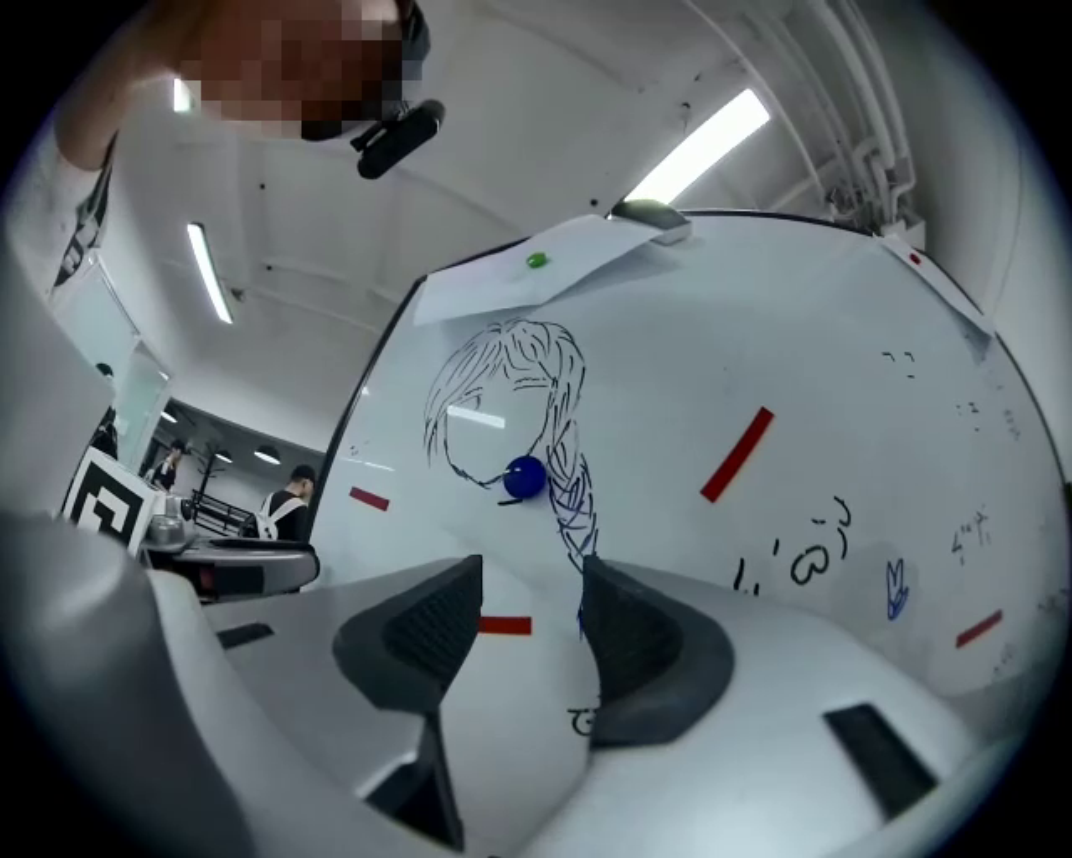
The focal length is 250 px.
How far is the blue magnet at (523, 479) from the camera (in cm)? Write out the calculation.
Real size ≈ 2.6 cm
Edge pixels: (509, 490), (541, 465)
Size in pixels = √((541 − 509)² + (490 − 465)²) = 41 px
Depth = focal length × real size ÷ size in pixels = 250 × 2.6 ÷ 41 = 15.9 cm
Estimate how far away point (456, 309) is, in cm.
28.3
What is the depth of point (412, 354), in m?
0.30
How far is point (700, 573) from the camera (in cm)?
11.1
